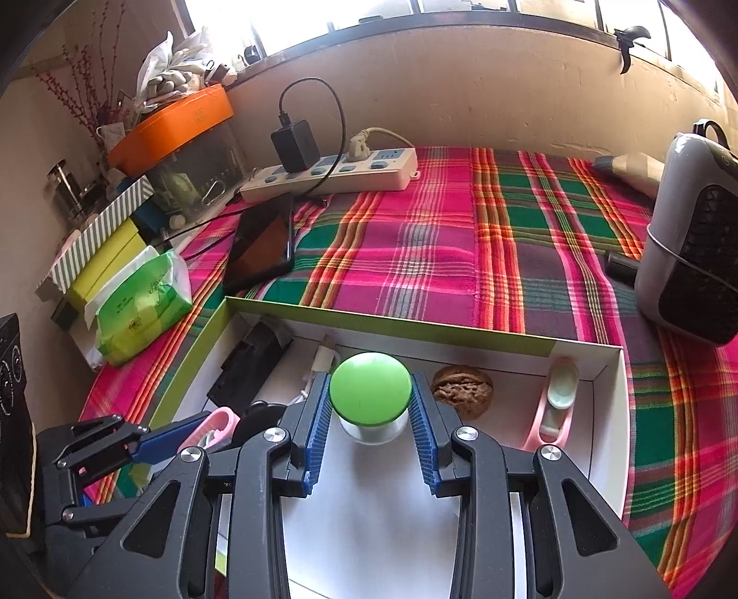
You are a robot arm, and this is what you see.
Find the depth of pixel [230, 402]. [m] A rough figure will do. 0.15 m
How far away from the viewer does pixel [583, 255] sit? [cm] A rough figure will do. 18 cm
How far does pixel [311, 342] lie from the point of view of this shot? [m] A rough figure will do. 0.18 m
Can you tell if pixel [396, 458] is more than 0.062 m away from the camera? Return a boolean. true
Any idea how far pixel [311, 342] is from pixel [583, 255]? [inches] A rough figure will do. 9 in
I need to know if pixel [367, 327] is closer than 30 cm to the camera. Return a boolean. true
